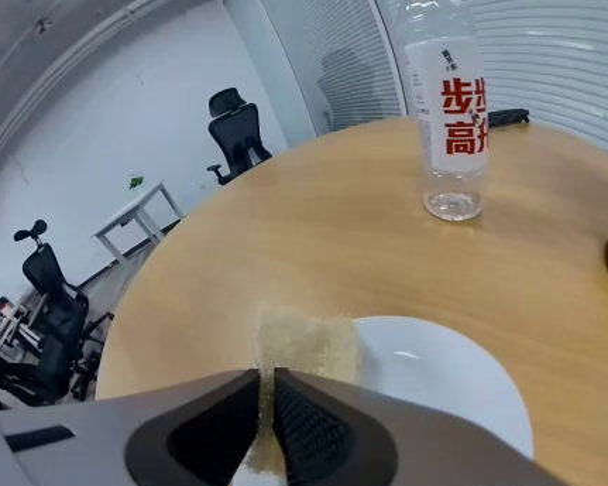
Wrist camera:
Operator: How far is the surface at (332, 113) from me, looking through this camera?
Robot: Close to 138.2 cm.
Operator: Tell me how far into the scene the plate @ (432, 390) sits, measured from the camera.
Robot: Somewhere near 9.3 cm.
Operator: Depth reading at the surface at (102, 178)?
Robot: 212.3 cm, roughly.
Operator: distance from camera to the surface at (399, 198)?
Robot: I'd estimate 26.0 cm.
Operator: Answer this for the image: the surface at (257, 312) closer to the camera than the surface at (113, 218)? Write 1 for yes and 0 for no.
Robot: 1
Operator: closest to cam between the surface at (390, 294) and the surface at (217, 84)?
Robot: I'd say the surface at (390, 294).
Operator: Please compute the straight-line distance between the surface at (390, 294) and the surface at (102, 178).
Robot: Looks like 355.1 cm.
